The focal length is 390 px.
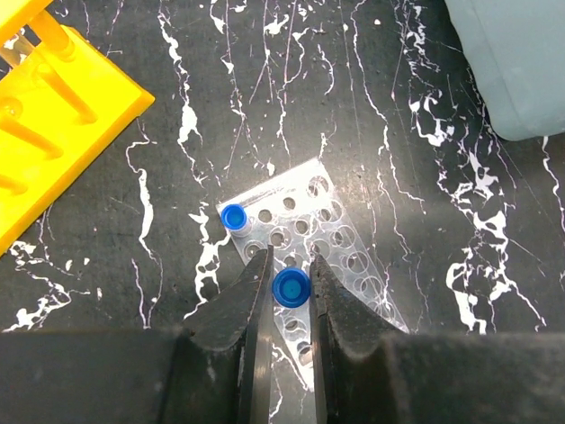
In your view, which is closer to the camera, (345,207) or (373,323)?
(373,323)

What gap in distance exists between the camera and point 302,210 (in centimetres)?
28.4

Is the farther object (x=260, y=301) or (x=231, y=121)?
(x=231, y=121)

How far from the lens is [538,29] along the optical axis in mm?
221

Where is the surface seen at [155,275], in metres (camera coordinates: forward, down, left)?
(0.274, 0.044, 0.089)

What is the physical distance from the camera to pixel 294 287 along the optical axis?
0.431 ft

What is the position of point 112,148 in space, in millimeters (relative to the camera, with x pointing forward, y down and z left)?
(280, -45, 120)

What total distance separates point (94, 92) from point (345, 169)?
18.4 cm

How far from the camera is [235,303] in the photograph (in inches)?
3.71

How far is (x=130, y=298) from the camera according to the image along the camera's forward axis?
27.1 centimetres

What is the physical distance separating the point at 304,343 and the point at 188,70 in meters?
0.216

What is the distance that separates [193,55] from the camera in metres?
0.291

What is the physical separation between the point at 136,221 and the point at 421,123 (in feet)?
0.743

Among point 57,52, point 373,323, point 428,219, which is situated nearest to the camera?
point 373,323

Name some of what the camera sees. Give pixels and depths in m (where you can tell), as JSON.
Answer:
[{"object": "blue-capped tube", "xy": [291, 287], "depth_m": 0.131}, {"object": "clear well plate", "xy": [334, 235]}]

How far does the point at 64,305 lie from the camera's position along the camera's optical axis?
26.7 cm

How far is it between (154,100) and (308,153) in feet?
0.388

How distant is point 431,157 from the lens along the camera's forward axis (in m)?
0.300
